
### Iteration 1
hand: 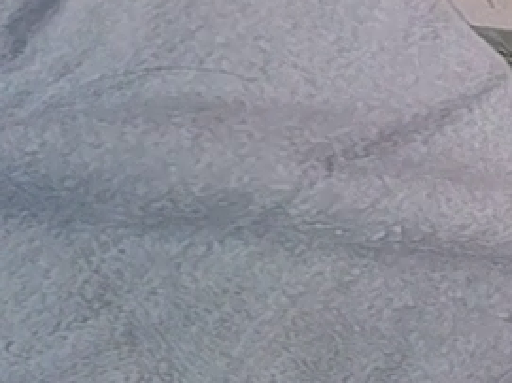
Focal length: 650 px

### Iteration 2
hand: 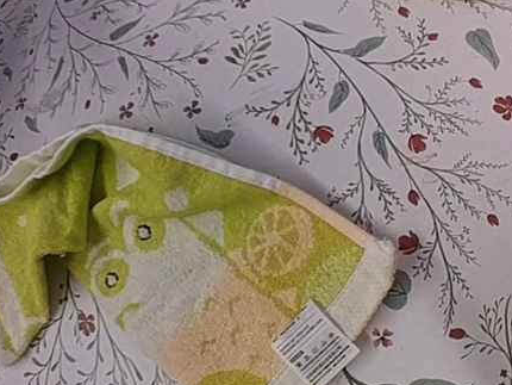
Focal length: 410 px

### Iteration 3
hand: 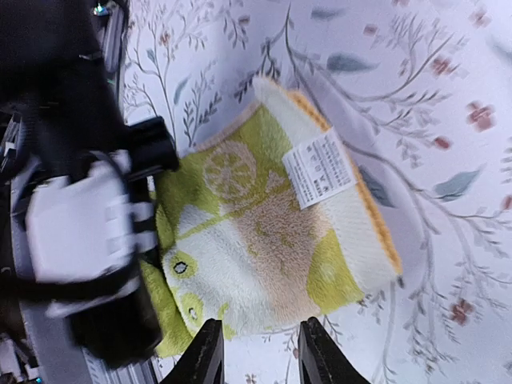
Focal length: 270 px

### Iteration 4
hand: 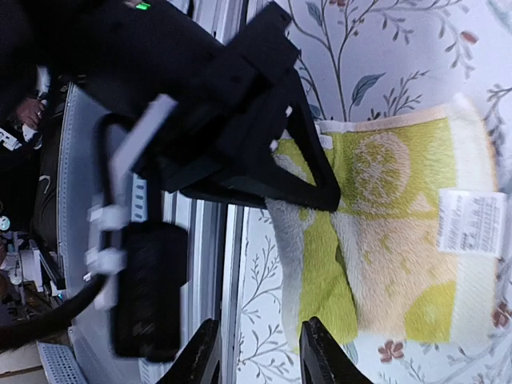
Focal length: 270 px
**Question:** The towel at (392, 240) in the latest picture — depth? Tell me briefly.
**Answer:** Depth: 13.9 cm.

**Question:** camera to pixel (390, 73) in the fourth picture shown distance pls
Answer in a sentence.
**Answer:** That's 14.4 cm.

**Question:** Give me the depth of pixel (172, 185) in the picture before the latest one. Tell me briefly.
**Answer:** About 18.7 cm from the camera.

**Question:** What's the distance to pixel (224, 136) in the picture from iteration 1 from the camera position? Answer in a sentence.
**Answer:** The depth is 20.5 cm.

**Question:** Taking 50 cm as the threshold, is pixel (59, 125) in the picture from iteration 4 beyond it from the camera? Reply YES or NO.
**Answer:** YES

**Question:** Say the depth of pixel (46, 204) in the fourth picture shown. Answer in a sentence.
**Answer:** It's 69.3 cm away.

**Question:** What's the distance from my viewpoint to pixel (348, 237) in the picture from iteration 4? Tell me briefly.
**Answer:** Looks like 15.4 cm.

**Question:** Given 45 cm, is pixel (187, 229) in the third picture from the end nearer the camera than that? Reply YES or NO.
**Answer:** YES

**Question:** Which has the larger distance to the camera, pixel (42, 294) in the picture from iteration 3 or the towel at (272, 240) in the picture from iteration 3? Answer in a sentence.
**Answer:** The towel at (272, 240) in the picture from iteration 3 is further away.

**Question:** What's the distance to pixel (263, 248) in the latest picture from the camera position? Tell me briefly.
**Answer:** Around 19.6 cm.

